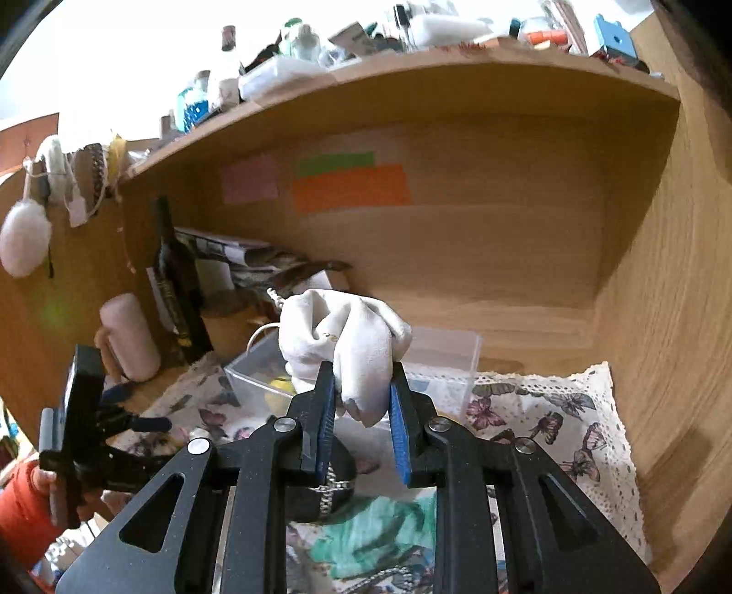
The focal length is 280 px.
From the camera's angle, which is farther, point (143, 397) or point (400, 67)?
point (143, 397)

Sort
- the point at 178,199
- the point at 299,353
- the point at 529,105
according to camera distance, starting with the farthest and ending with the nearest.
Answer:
the point at 178,199, the point at 529,105, the point at 299,353

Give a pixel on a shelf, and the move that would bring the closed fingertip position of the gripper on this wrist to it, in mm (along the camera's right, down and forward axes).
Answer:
(411, 77), offset (42, -221, 44)

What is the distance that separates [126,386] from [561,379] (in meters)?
0.678

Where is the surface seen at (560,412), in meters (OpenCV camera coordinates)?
(0.230, 0.127, 0.245)

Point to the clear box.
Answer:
(457,360)

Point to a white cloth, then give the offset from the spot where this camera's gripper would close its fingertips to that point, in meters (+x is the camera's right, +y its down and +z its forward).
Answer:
(347, 338), offset (-0.006, -0.023, -0.020)

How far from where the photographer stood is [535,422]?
0.826 feet

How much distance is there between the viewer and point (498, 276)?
1.326 ft

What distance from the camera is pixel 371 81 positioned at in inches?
7.06

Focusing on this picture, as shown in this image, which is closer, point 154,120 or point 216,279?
point 216,279

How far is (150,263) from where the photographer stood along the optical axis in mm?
438

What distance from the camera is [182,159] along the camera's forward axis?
1.065 ft

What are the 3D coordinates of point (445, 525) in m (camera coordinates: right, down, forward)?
(0.018, 0.047, 0.044)

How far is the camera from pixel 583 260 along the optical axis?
333 millimetres

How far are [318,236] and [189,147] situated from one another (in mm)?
274

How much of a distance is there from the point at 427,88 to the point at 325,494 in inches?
14.08

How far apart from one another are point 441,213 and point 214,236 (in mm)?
368

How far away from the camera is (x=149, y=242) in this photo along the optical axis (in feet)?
1.416

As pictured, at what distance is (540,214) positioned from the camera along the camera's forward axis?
33.8 cm
